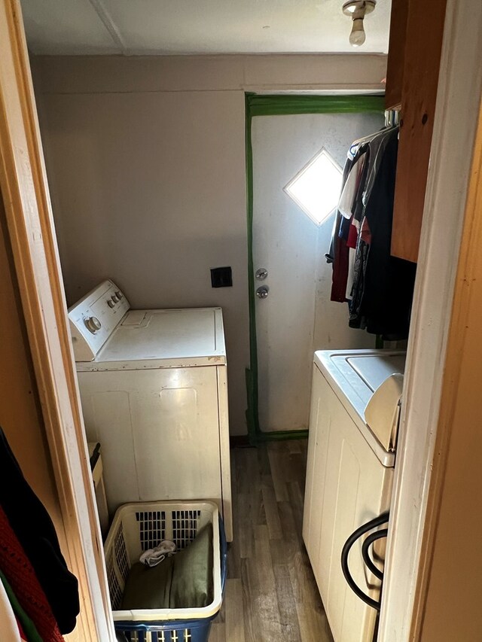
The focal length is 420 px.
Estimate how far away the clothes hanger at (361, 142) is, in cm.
173.6
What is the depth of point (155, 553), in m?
1.750
